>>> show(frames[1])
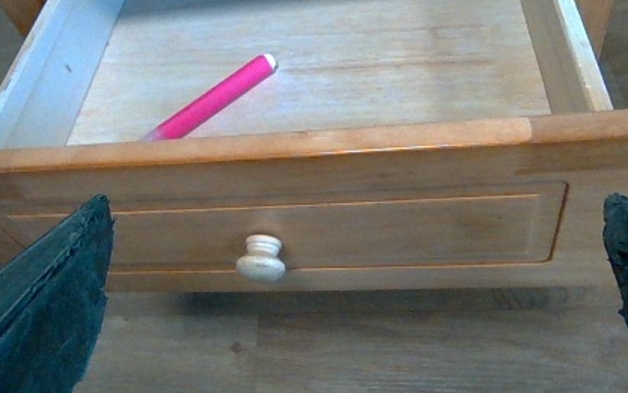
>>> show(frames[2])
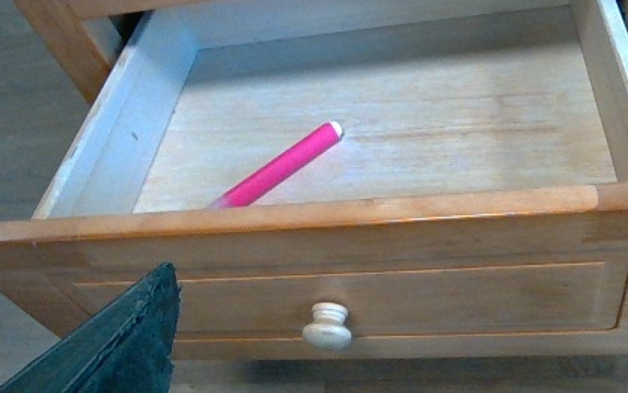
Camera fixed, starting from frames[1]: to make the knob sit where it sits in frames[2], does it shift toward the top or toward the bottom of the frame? toward the bottom
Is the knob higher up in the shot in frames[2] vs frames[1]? no
